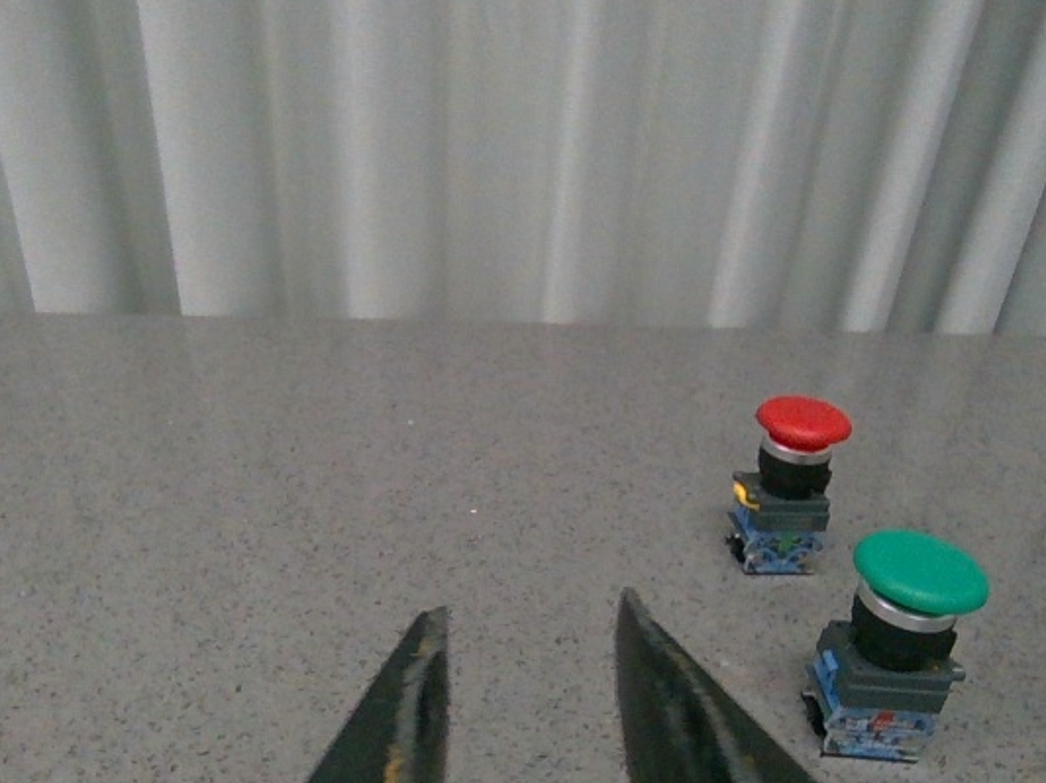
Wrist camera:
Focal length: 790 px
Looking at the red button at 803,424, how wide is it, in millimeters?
37
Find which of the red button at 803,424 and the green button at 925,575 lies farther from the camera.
red button
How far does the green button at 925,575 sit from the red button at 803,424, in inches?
3.9
